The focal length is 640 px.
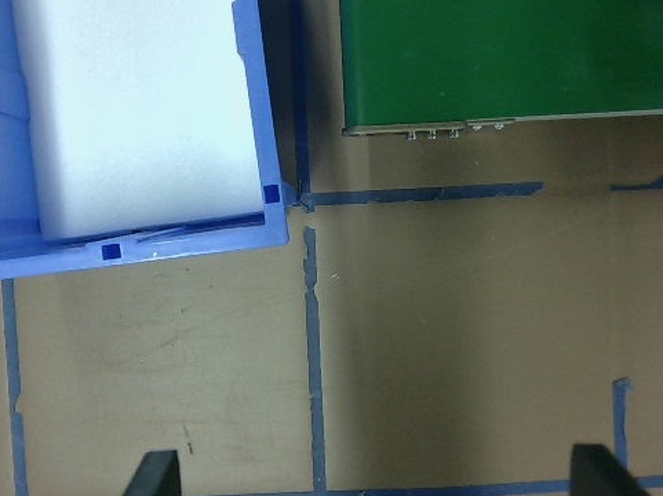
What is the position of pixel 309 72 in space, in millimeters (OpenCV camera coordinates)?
(-17, -137, 492)

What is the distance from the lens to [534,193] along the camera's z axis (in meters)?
0.498

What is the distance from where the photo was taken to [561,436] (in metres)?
0.513

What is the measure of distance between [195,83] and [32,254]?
166mm

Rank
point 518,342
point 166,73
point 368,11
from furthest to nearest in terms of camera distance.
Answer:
point 518,342
point 166,73
point 368,11

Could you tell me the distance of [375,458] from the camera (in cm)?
51.6

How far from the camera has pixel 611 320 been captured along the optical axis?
50.6cm

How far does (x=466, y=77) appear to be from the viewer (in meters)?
0.422

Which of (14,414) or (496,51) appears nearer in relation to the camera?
(496,51)

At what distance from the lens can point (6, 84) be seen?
1.436 feet

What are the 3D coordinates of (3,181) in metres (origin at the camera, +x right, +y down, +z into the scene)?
(-0.219, -0.045, 0.422)

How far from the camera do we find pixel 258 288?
1.662 feet

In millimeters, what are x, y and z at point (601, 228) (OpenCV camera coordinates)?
(211, -16, 500)

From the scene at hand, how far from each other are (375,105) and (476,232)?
0.463 feet

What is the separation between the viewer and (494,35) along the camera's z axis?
1.379 feet

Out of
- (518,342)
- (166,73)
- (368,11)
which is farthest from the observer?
(518,342)

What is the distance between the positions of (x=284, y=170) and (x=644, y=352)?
0.317 metres

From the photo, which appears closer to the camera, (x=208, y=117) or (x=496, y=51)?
(x=496, y=51)

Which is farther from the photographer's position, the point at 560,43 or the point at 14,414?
the point at 14,414

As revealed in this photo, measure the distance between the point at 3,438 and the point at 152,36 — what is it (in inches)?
13.52

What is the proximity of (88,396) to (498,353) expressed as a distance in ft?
1.082

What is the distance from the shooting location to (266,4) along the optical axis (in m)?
0.488

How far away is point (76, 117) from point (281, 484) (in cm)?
32.7
